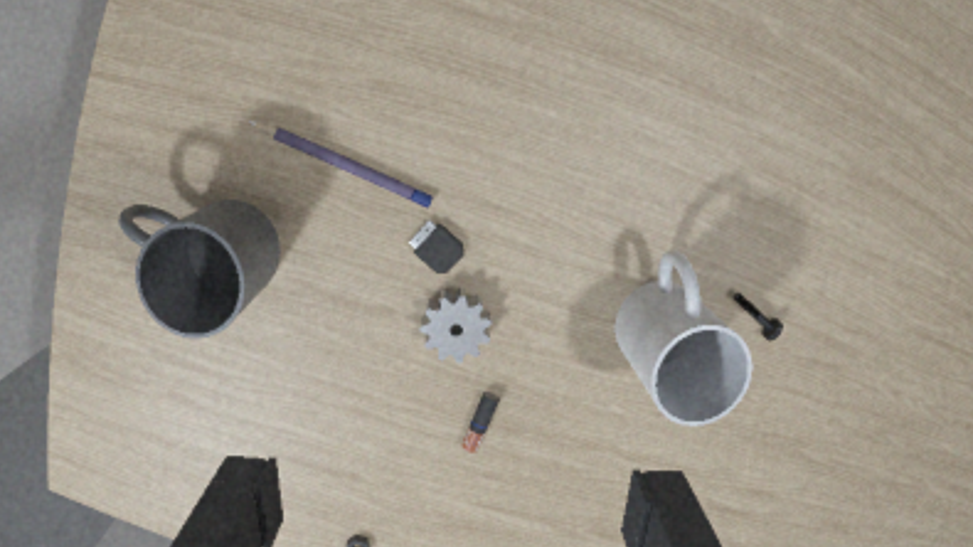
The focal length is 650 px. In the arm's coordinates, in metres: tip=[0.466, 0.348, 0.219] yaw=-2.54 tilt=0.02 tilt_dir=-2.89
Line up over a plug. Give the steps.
Plug: at (437, 247)
Spot straight below the gripper: (452, 249)
Offset right in the image ≈ -0.011 m
Offset up in the image ≈ 0.002 m
Image right, in the arm's axes = (cos(yaw), sin(yaw)) = (cos(-2.54), sin(-2.54)) = (-0.824, -0.566)
Image up, in the arm's axes = (-sin(yaw), cos(yaw)) = (0.566, -0.824)
Move = offset right × image right + offset up × image up = -0.011 × (-0.824, -0.566) + 0.002 × (0.566, -0.824) = (0.010, 0.005) m
New position = tip + move = (0.466, 0.348) + (0.010, 0.005) = (0.476, 0.353) m
Length of the move = √(0.010² + 0.005²) = 0.011 m
Lined up to begin with (within 0.02 m)? 0.011 < 0.02, so yes
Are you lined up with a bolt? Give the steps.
Bolt: at (759, 319)
Spot straight below the gripper: (452, 249)
Offset right in the image ≈ 0.246 m
Offset up in the image ≈ -0.046 m
Image right, in the arm's axes = (cos(yaw), sin(yaw)) = (cos(-2.54), sin(-2.54)) = (-0.824, -0.566)
Image up, in the arm's axes = (-sin(yaw), cos(yaw)) = (0.566, -0.824)
Move = offset right × image right + offset up × image up = 0.246 × (-0.824, -0.566) + (-0.046) × (0.566, -0.824) = (-0.229, -0.101) m
New position = tip + move = (0.466, 0.348) + (-0.229, -0.101) = (0.237, 0.247) m
Length of the move = √((-0.229)² + (-0.101)²) = 0.250 m
Lined up (within 0.02 m)? 0.250 ≥ 0.02, so no
